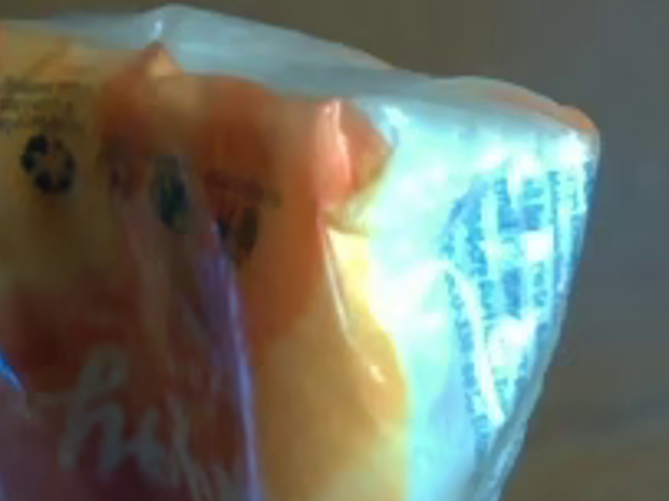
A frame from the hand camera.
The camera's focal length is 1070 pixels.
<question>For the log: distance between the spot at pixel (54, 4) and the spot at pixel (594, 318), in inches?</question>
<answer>~5.7 in</answer>
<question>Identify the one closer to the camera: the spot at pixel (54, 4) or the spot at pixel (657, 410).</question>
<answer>the spot at pixel (657, 410)</answer>
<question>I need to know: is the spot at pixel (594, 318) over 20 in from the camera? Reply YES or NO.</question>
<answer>NO</answer>
